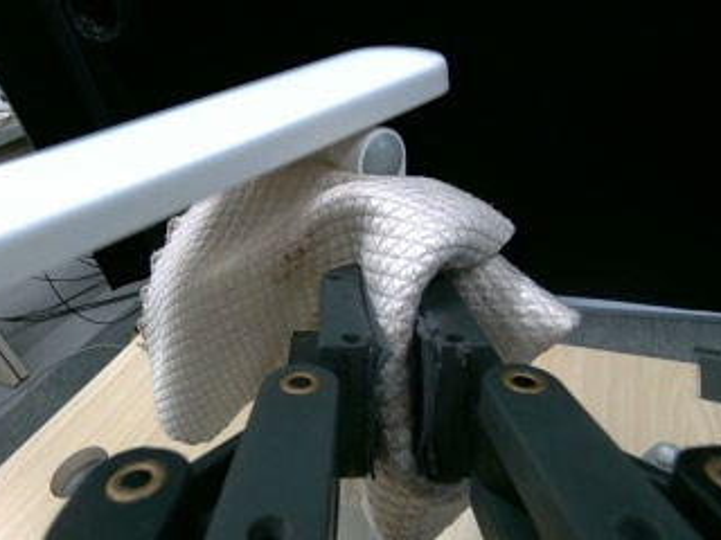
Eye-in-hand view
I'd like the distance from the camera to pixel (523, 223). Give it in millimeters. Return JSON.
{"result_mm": 1122}
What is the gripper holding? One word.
Cloth
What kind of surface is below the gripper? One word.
Table
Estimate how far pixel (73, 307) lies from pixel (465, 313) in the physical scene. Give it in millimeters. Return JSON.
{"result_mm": 2121}
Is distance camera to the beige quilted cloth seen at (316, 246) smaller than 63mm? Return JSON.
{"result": false}
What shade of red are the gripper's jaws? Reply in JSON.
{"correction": "The gripper's jaws are not red; they are black."}
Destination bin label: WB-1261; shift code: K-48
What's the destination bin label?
The destination bin label is WB-1261.
